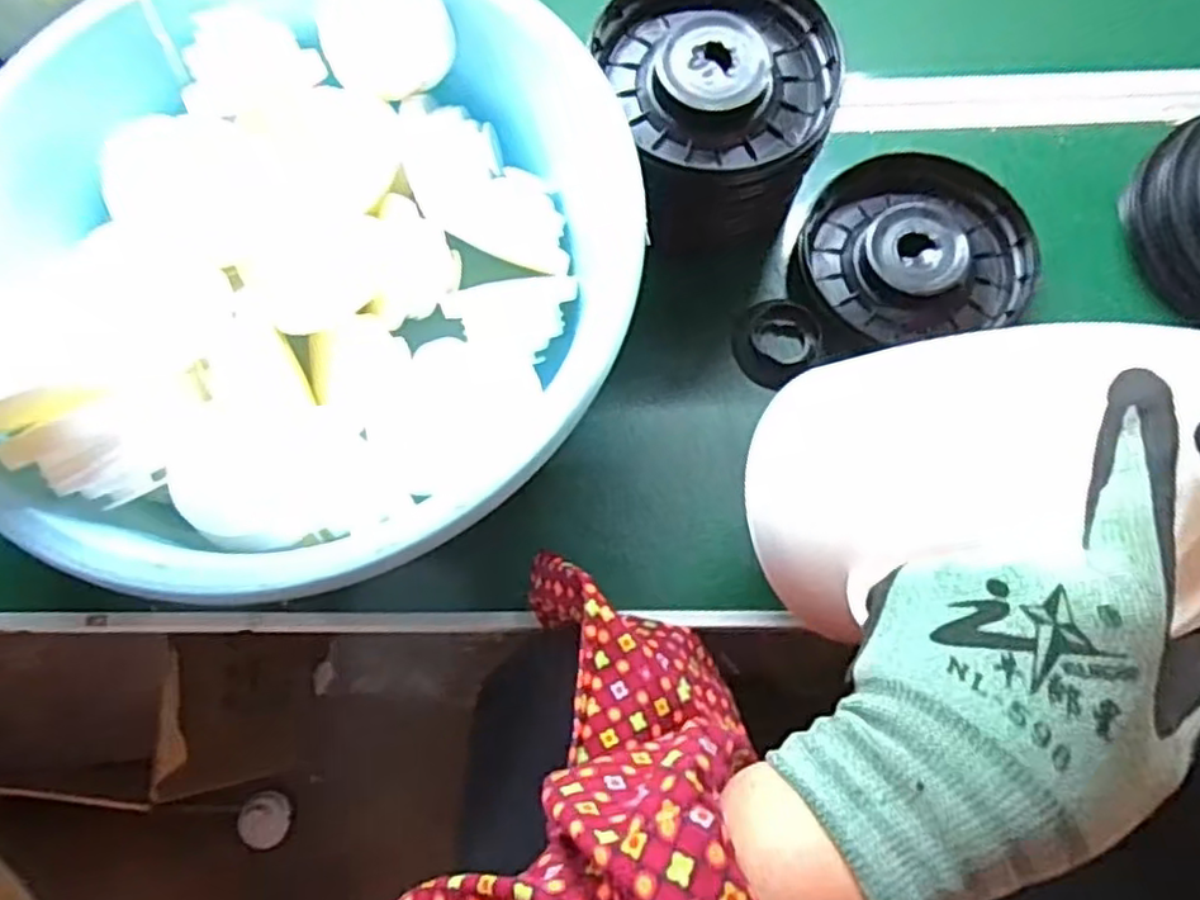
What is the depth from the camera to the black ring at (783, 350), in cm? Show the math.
Edges: (774, 299), (774, 391)
True span across the line of sight ≈ 5.9 cm
Span in the image = 391 - 299 = 92 px
Focal length ≈ 820 px
Depth = focal length × true span / span in the image = 820 × 5.9 / 92 = 52.6 cm
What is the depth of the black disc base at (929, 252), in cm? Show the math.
Edges: (791, 253), (1038, 252)
True span across the line of sight ≈ 16.1 cm
Span in the image = √((1038 - 791)² + (253 - 252)²) = 247 px
Depth = focal length × true span / span in the image = 820 × 16.1 / 247 = 53.4 cm
